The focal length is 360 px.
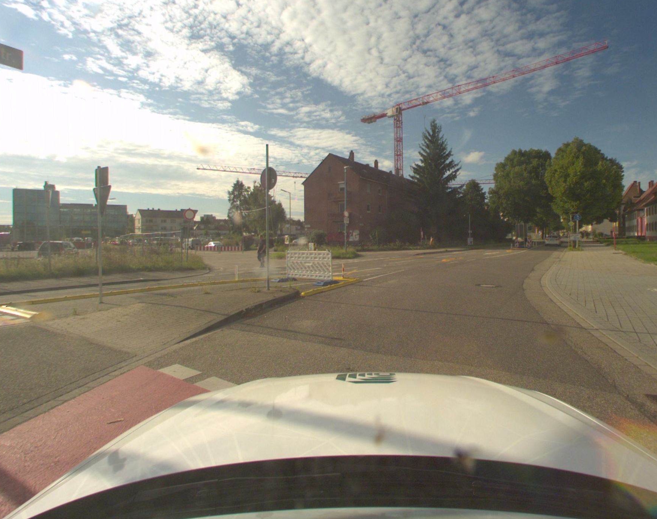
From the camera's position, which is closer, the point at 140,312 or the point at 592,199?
the point at 140,312

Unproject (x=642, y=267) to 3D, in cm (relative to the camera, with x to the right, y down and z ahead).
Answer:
(1408, 39, 1505)

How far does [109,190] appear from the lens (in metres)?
9.17

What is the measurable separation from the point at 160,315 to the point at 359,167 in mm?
48816

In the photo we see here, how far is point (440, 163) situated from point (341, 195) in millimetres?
16227

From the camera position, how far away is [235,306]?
24.2ft

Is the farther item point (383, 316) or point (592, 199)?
point (592, 199)

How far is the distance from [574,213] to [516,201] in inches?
883

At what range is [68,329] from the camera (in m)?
6.54

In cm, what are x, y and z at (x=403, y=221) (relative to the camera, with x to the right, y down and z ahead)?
(1041, -515, 4845)

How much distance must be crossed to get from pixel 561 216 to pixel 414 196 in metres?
21.4

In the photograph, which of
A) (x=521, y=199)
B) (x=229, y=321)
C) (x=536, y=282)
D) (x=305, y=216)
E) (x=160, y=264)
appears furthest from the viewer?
(x=521, y=199)

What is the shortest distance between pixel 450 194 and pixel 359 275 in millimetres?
42255

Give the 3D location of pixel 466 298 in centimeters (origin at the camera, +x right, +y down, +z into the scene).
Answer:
(336, 92, 860)

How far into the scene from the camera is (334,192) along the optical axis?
4994cm

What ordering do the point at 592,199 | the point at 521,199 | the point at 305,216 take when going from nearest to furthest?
the point at 592,199, the point at 305,216, the point at 521,199

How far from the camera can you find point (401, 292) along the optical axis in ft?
32.6

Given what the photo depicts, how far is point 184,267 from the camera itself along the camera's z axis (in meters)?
18.4

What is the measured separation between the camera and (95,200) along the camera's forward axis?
9.34 meters

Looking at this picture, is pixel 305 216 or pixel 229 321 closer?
pixel 229 321

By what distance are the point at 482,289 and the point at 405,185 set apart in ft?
184

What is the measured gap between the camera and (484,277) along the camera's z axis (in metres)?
13.3

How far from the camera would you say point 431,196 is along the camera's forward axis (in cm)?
5254
